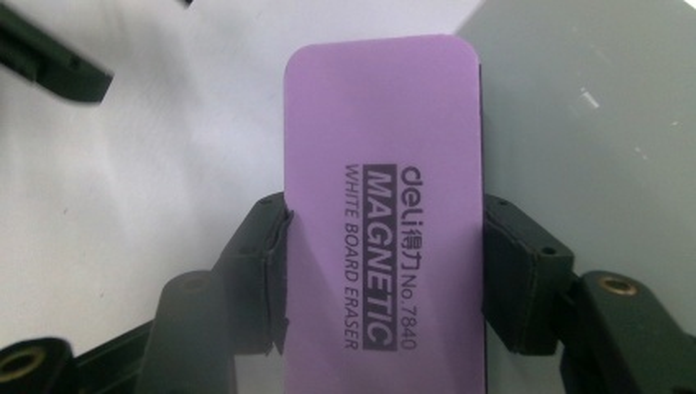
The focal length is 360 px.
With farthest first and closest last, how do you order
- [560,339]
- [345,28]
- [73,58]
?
[345,28]
[73,58]
[560,339]

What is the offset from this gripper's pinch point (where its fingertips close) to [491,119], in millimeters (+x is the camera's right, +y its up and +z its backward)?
(39, 34, -5)

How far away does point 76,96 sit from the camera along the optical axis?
0.456ft

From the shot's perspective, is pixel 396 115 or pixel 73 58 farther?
pixel 73 58

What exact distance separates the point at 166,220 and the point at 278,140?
8.0 centimetres

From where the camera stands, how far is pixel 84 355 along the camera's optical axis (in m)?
0.06

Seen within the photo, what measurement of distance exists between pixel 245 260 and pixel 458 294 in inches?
1.98

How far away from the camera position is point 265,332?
75 millimetres

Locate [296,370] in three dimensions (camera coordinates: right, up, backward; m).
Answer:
(-0.013, -0.044, -0.090)

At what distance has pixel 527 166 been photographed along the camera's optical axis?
10.8cm

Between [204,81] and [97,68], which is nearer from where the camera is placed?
[97,68]

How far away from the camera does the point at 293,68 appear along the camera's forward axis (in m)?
0.09

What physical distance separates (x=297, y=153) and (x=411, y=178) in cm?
3.0

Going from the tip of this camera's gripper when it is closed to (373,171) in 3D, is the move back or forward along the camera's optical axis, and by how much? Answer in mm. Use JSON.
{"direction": "back", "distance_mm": 24}

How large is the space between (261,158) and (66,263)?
4.22 inches

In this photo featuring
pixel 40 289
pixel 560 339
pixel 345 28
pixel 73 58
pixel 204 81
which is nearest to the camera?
pixel 560 339

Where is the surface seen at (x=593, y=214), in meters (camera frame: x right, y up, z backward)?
(0.067, -0.004, -0.095)

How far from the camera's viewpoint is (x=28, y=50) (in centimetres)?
12.5

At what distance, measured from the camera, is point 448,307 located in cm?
8.5

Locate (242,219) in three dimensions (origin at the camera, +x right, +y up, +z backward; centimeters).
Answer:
(-5.6, -1.1, -19.1)

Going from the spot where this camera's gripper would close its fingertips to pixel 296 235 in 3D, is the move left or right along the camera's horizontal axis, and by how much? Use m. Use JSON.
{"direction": "left", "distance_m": 0.022}

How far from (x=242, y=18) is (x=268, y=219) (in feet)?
0.79

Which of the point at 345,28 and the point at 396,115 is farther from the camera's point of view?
the point at 345,28

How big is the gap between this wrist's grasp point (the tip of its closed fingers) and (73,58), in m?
0.13

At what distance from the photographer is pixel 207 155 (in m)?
0.21

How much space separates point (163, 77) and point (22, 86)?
72 millimetres

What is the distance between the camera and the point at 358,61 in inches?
3.55
